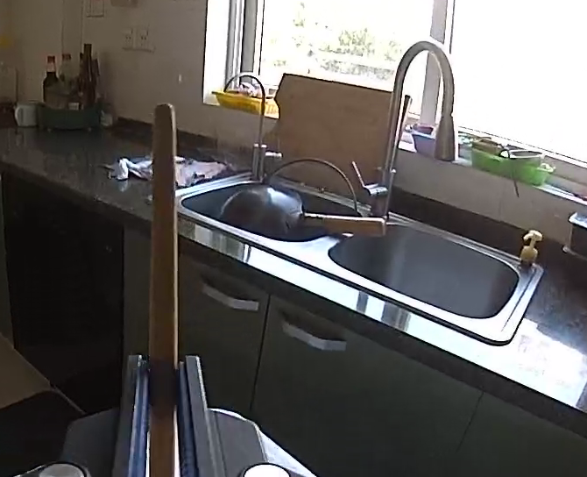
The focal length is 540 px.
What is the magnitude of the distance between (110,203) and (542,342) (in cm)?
92.9

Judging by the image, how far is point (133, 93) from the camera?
1.860m

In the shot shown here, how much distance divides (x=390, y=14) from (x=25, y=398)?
1.648 meters

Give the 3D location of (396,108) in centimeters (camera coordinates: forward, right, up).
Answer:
(118.2, 24.0, 28.7)

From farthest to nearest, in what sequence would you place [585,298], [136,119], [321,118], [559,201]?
[136,119], [321,118], [559,201], [585,298]

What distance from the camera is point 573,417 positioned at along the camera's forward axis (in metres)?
0.659

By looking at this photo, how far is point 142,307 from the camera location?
118.8 centimetres

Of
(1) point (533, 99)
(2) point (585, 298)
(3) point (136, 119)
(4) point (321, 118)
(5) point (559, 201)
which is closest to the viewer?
(2) point (585, 298)

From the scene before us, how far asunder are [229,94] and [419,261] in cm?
81.4

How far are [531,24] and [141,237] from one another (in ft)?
3.629

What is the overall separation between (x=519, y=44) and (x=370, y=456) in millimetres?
1041

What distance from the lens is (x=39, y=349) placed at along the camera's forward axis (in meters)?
1.589

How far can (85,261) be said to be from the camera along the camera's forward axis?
1288 millimetres

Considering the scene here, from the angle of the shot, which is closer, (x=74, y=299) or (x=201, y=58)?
(x=74, y=299)

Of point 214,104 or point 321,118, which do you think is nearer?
point 321,118

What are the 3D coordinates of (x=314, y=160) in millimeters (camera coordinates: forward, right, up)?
(1373, 56, 196)

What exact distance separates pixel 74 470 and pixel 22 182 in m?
1.519

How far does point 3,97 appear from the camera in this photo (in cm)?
209.7

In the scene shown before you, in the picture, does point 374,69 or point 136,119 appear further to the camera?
point 136,119

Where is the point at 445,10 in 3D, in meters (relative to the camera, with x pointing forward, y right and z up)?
(1.302, 0.428, 0.584)

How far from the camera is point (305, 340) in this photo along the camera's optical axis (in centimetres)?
89.7

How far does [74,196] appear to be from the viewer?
123.4cm

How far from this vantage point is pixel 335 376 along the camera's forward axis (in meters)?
0.902
